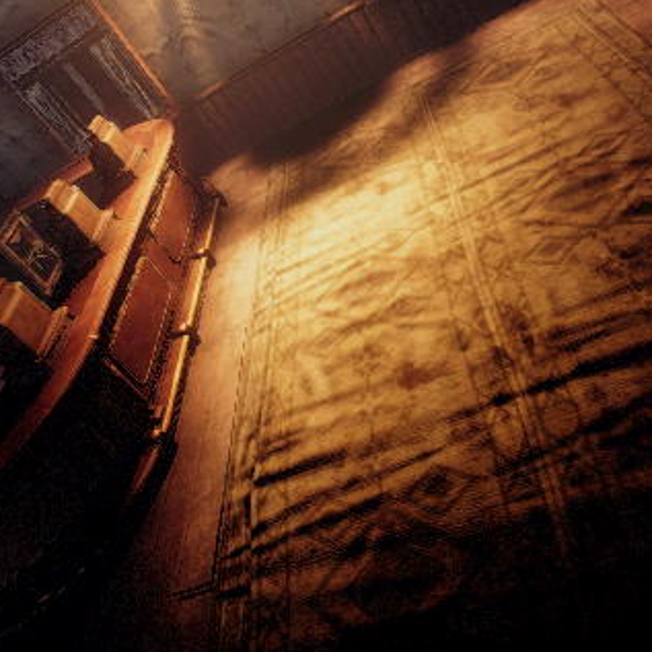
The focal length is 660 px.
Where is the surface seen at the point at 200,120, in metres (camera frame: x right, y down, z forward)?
(-1.46, -2.39, 7.26)

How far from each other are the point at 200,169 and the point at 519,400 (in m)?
5.40

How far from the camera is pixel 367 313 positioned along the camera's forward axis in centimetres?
448

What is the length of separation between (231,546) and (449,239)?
2.33m

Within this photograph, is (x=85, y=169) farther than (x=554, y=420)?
Yes

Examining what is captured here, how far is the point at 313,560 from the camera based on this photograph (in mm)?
3525

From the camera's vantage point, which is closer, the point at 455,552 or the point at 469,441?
the point at 455,552

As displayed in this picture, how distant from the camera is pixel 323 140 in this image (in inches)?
259

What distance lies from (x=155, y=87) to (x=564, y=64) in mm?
4263

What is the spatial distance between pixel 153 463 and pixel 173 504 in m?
0.31

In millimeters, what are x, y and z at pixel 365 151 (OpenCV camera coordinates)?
(366, -1644, 5983)

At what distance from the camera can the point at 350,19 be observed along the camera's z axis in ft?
21.2

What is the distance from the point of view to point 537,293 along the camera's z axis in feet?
12.6

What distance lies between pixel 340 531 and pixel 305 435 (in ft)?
2.22

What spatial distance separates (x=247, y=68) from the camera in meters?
6.84

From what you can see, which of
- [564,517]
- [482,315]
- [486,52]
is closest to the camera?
[564,517]

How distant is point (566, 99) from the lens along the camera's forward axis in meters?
4.86

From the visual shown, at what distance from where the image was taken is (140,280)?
5.07 m

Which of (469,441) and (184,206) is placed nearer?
(469,441)

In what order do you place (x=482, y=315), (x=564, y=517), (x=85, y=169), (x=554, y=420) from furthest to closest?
(x=85, y=169) > (x=482, y=315) > (x=554, y=420) > (x=564, y=517)

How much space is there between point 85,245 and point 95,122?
141 centimetres

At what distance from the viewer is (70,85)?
28.0 ft

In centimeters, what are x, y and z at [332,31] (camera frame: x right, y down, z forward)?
(8, -312, 655)
